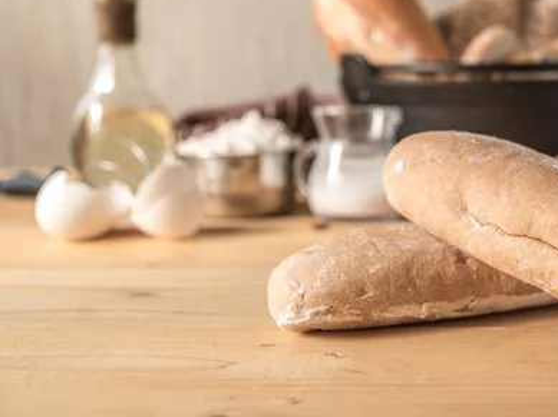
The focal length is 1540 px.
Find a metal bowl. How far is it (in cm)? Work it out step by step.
Position in the image: (246, 184)
Edge pixels: (197, 179), (294, 188)
Size in the image = √((294 − 197)² + (188 − 179)²) = 97 px
Real size ≈ 7.7 cm
Depth = focal length × real size / size in the image = 1540 × 7.7 / 97 = 122.2 cm
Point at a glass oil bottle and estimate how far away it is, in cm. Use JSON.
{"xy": [118, 105], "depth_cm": 124.6}
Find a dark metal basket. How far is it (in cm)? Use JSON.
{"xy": [521, 101], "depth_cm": 117.8}
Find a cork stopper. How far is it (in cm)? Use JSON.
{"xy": [115, 16], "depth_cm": 121.1}
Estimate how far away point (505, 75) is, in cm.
117.9
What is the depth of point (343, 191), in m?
1.164
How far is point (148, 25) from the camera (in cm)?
157.3
